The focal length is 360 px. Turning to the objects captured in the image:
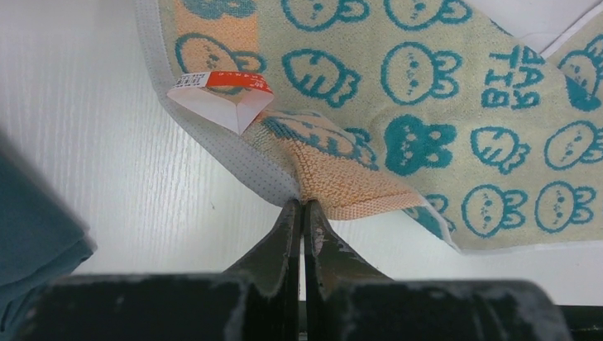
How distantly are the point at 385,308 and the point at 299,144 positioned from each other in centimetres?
11.8

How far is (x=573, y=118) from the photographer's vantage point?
310 mm

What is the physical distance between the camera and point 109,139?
0.26 metres

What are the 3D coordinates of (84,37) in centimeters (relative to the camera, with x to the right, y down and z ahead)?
(-14.7, -9.0, 24.2)

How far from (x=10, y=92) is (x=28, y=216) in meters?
0.09

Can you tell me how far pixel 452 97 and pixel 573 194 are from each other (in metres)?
0.16

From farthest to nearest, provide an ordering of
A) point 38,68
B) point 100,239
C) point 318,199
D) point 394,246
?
point 394,246, point 100,239, point 38,68, point 318,199

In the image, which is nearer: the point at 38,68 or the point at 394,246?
the point at 38,68

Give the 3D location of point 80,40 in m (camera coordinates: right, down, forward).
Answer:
(-0.150, -0.088, 0.242)

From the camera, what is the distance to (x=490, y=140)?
304 mm

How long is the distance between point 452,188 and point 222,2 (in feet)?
0.78

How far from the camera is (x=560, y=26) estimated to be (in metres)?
0.30

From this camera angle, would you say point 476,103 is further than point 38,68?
Yes

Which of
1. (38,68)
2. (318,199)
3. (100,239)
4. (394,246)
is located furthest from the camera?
(394,246)

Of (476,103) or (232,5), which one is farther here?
(476,103)

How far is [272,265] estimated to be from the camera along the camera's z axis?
8.3cm

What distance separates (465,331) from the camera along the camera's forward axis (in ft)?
0.10

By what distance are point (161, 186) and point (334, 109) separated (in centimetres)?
14.4

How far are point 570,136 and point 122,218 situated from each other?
1.264ft

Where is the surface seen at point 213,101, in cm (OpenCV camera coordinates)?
(-3.7, -2.9, 15.3)

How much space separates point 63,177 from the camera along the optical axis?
25.6 cm

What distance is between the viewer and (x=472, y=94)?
29.4 centimetres

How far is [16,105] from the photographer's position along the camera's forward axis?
0.24 metres
